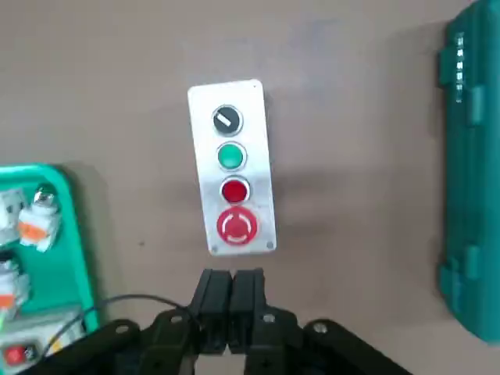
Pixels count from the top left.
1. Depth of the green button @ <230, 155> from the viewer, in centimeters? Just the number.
28.1
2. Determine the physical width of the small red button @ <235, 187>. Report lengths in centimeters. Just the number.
2.5
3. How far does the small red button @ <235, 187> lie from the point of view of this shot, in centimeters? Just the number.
28.7
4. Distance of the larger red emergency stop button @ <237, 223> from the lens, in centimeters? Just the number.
28.9
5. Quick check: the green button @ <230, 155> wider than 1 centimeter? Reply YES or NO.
YES.
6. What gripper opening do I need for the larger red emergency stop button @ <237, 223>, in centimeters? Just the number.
3.9
